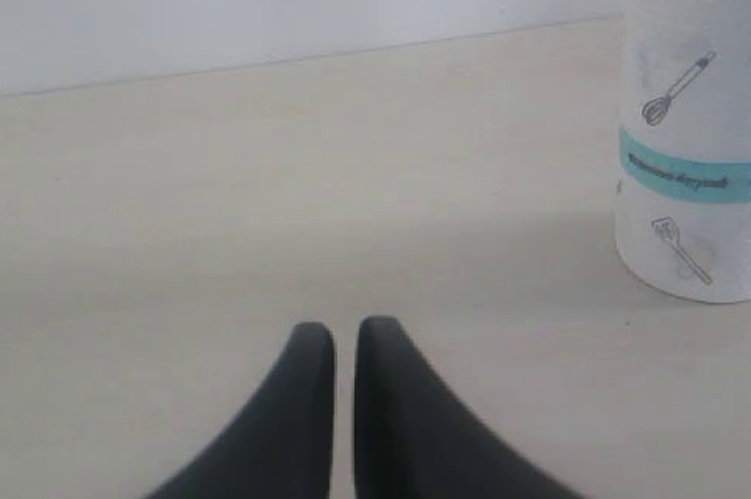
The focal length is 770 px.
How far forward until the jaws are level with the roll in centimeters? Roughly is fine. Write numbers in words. twenty-one centimetres
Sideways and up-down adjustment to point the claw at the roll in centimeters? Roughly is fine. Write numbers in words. right: fifteen centimetres and up: one centimetre
